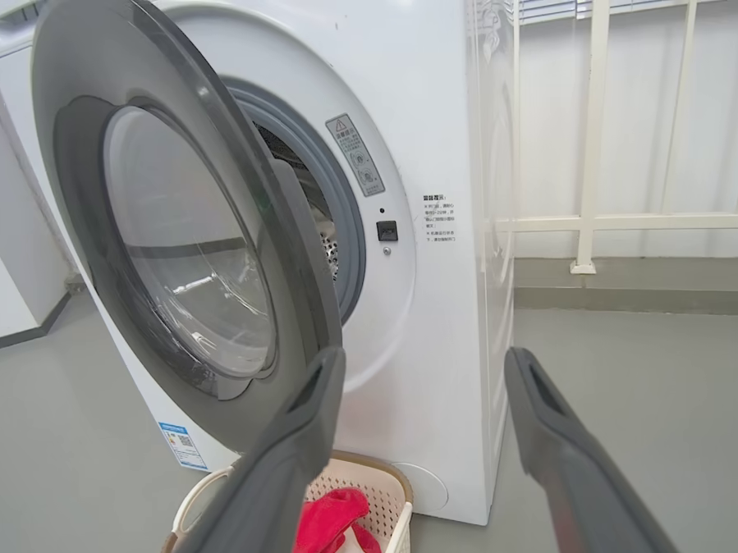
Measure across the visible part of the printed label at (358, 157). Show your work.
True size ≈ 8.4 cm
Endpoints: (336, 118), (378, 193)
Size in pixels = √((378 − 336)² + (193 − 118)²) = 86 px
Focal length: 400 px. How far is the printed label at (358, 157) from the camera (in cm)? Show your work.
Distance from the camera = focal length × true size / size in pixels = 400 × 8.4 / 86 = 39.1 cm
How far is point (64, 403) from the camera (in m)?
1.054
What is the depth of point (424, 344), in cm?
45.9
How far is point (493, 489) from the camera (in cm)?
58.8
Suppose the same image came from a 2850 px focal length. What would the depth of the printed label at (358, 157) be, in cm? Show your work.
Distance from the camera = focal length × true size / size in pixels = 2850 × 8.4 / 86 = 278.4 cm
